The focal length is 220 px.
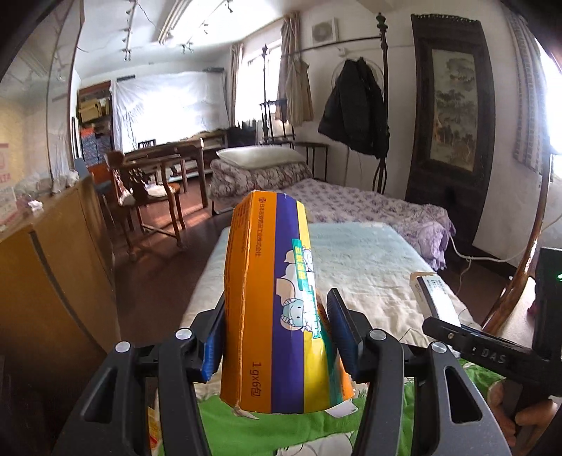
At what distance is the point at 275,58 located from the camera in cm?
201.8

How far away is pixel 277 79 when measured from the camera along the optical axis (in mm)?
2169

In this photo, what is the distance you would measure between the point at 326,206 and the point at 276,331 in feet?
4.311

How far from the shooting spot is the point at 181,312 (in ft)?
3.092

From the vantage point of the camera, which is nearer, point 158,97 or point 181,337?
point 181,337

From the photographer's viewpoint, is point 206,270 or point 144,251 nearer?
point 206,270

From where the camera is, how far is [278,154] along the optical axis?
1.739 metres

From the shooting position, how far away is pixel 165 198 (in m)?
1.262

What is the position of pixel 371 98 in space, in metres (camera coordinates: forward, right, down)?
(1.137, 0.598, -0.948)

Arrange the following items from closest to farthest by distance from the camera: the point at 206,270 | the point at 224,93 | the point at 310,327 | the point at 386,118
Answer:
the point at 310,327 → the point at 206,270 → the point at 386,118 → the point at 224,93

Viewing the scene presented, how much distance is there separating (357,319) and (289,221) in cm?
5.6

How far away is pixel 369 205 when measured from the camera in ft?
4.355

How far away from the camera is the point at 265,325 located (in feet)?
0.260

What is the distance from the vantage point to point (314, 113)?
1.985 m

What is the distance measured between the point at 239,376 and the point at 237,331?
18mm

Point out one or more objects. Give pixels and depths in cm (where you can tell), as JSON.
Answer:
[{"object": "bed", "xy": [366, 259], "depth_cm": 43.4}, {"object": "white box", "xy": [433, 297], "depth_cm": 17.8}, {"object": "wooden cabinet", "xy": [52, 273]}, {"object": "wooden chair", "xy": [144, 196], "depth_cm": 118.9}]

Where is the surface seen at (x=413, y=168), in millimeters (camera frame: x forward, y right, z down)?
(1268, 929, -504)

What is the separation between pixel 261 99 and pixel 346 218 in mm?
2515
